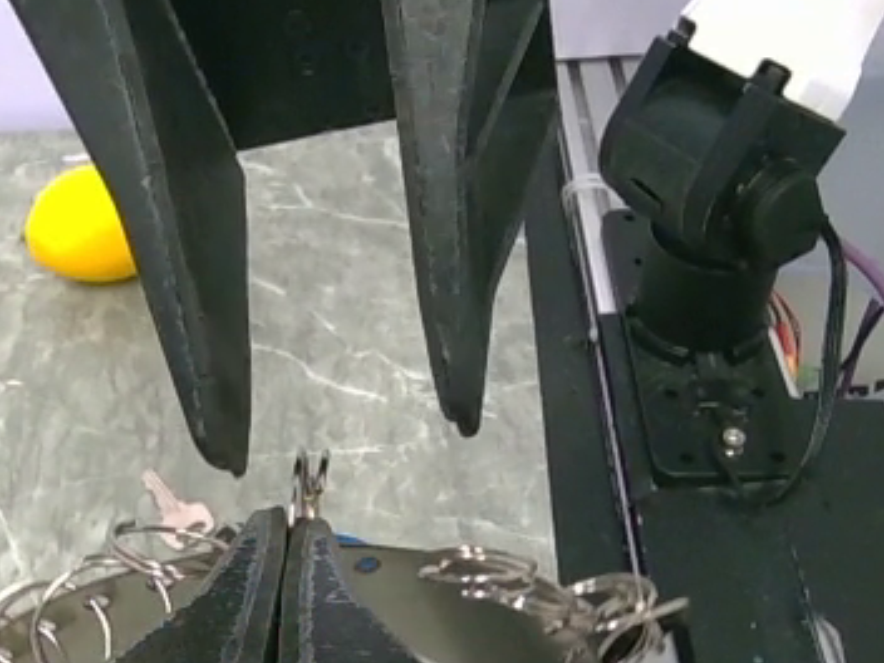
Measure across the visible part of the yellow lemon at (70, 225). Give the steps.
Actual size ≈ 6.1 cm
Opposite edges: (55, 180), (89, 282)
Apparent size = √((89 - 55)² + (282 - 180)²) = 108 px
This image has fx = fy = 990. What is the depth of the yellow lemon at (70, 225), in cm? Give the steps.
Distance = focal length · actual size / apparent size = 990 · 6.1 / 108 = 55.9 cm
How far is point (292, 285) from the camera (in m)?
0.57
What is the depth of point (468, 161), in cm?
14.1
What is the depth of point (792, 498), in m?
0.43
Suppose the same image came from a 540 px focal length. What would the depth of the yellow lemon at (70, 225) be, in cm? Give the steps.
Distance = focal length · actual size / apparent size = 540 · 6.1 / 108 = 30.5 cm
